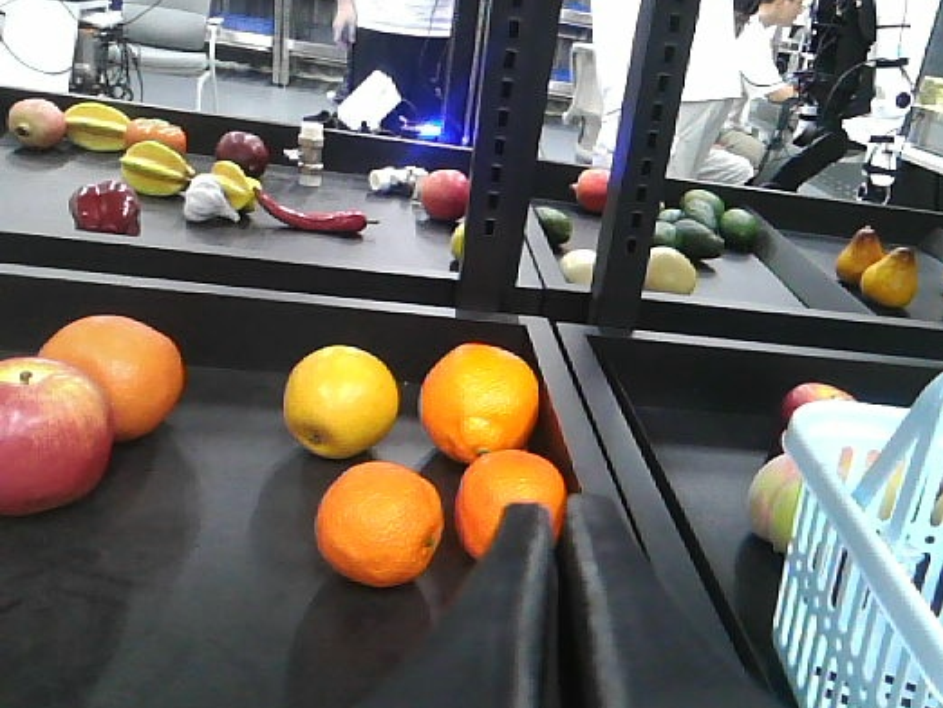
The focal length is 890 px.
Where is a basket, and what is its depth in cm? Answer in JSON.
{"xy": [940, 665], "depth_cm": 32.6}
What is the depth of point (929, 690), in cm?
35.9
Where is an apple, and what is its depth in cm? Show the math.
Pixel: (53, 434)
Endpoints: (56, 362), (56, 506)
Size in pixels = 506 - 362 = 144 px
True size ≈ 8.9 cm
Depth = focal length * true size / size in pixels = 890 * 8.9 / 144 = 55.0 cm
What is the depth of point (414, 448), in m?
0.718
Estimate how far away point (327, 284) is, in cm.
89.0
